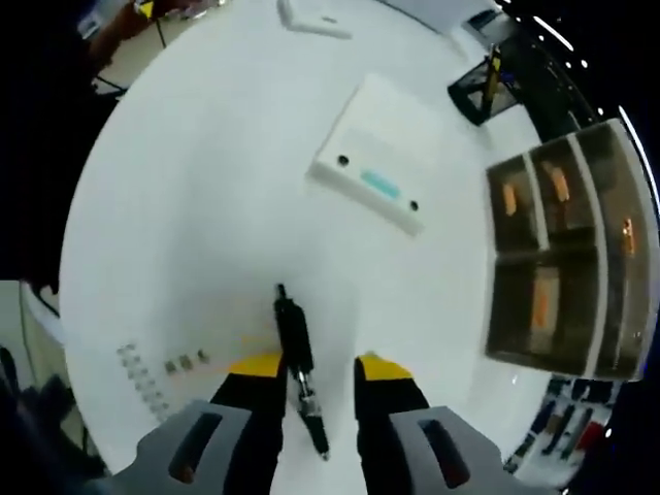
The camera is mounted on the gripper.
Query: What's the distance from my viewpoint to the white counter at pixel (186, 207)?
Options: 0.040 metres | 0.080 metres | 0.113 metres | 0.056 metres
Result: 0.113 metres
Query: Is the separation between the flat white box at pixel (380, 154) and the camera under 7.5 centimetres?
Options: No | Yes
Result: No
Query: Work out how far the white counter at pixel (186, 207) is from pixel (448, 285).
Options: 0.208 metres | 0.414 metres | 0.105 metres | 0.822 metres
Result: 0.208 metres
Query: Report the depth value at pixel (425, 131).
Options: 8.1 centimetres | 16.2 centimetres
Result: 16.2 centimetres
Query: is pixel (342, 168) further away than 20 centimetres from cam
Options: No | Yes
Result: No
